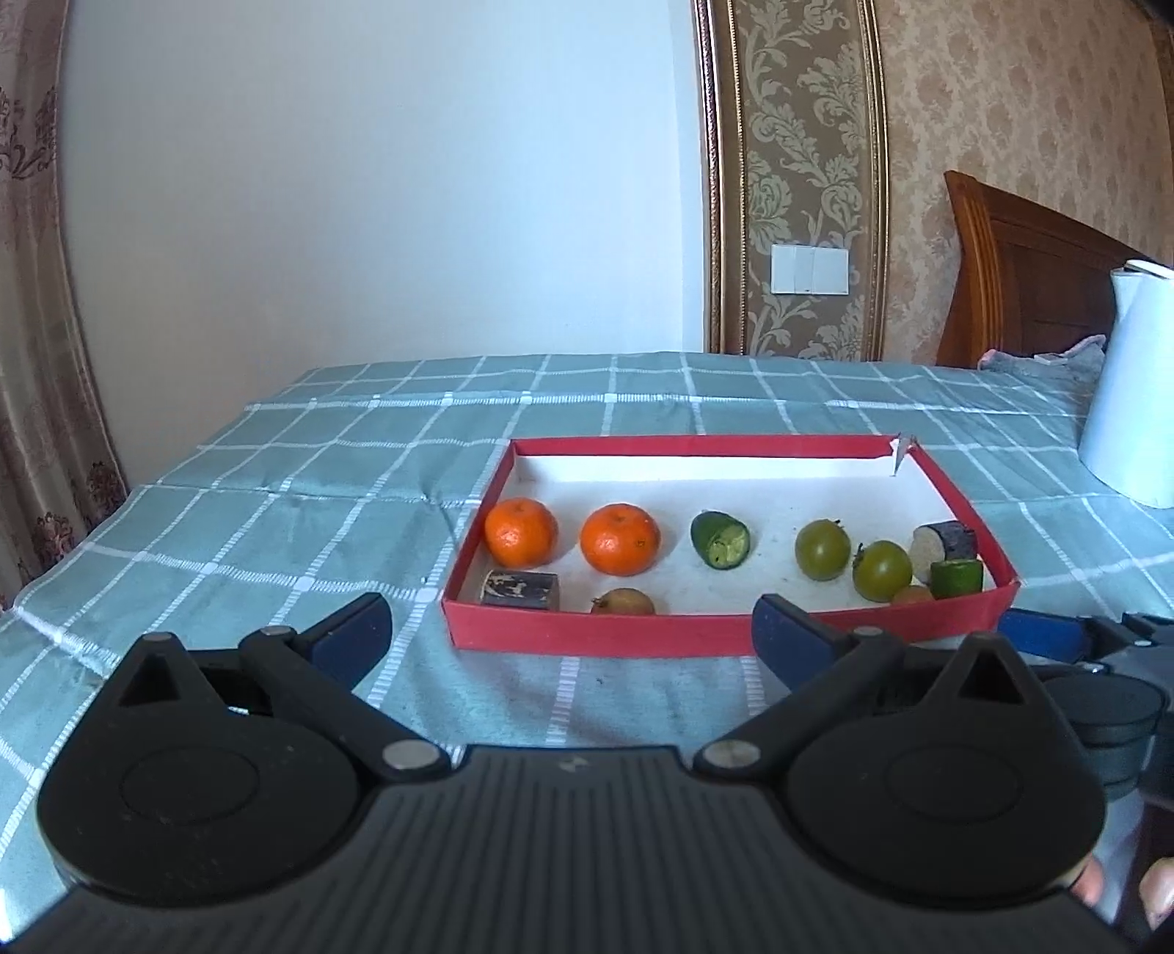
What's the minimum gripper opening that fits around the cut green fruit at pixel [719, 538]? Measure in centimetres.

3.5 centimetres

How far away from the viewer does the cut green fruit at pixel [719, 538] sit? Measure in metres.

0.306 metres

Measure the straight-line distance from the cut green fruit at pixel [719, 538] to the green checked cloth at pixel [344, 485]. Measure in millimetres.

304 millimetres

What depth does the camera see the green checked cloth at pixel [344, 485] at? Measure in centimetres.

43.2 centimetres

